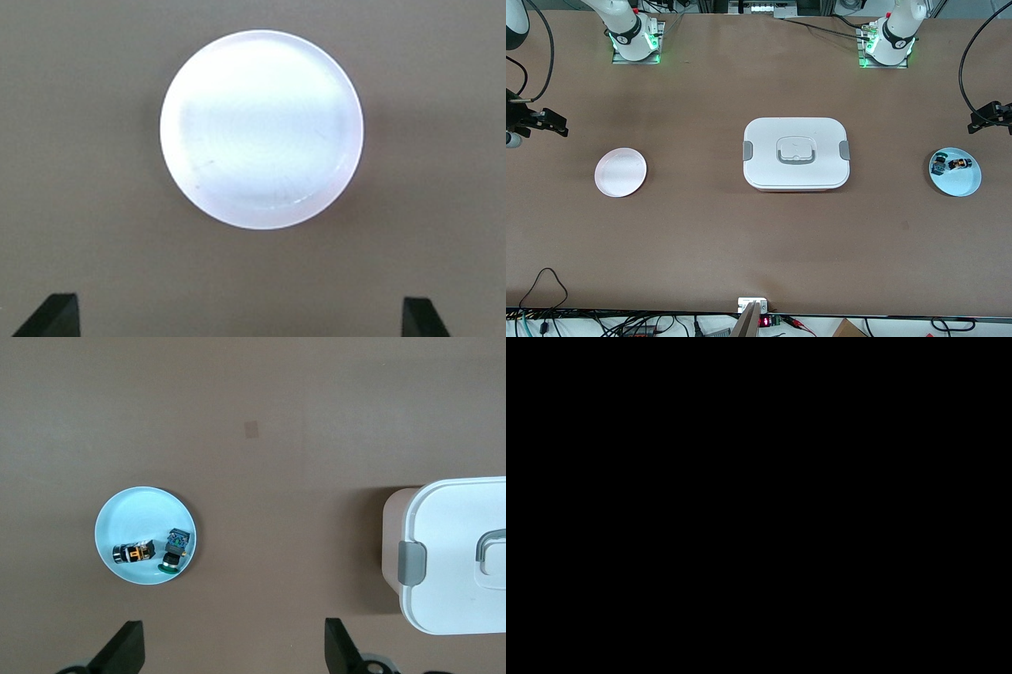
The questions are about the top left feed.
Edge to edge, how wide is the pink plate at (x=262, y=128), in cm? 18.8 centimeters wide.
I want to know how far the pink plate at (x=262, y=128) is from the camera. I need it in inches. Depth: 20.4 inches.
